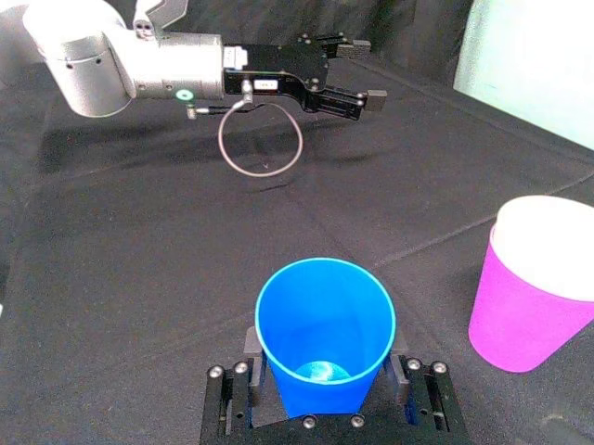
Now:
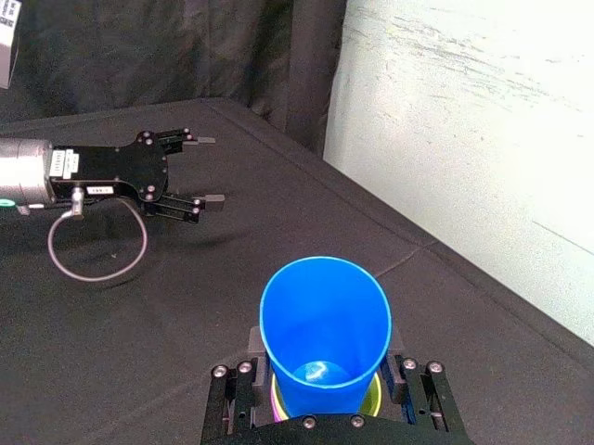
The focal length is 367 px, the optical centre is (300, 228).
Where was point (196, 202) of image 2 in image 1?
[359, 96]
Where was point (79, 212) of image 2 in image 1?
[250, 101]
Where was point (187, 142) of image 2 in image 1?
[343, 45]
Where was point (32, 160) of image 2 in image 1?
[212, 49]
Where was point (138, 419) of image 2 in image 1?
hidden
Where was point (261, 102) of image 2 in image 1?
[382, 50]
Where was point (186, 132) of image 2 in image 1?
[340, 35]
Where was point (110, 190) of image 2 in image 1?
[275, 85]
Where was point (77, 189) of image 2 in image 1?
[246, 82]
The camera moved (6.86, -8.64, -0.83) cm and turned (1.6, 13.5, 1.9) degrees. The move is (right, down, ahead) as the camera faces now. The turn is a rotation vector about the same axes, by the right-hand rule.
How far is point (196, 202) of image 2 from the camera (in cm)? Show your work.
Same point in image 1: (359, 96)
Lens distortion: small
Without the rotation = (359, 96) rotated by (-1.6, -13.5, -1.9) degrees = (268, 108)
Parallax in y = 108 - 202 = -94 px
Pixels from centre = 108 - 228 = -120 px
Depth = (focal length × move down - pixels from centre × move ahead) / parallax = (367 × (-8.64) - (-120) × (-0.83)) / (-94) = (-3170.88 - 99.6) / (-94) = -3270.48 / (-94) = 34.8 cm
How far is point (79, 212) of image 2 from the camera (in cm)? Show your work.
Same point in image 1: (250, 101)
Lens distortion: small
Without the rotation = (250, 101) rotated by (-1.6, -13.5, -1.9) degrees = (154, 108)
Parallax in y = 108 - 212 = -104 px
Pixels from centre = 108 - 228 = -120 px
Depth = (focal length × move down - pixels from centre × move ahead) / parallax = (367 × (-8.64) - (-120) × (-0.83)) / (-104) = (-3170.88 - 99.6) / (-104) = -3270.48 / (-104) = 31.4 cm
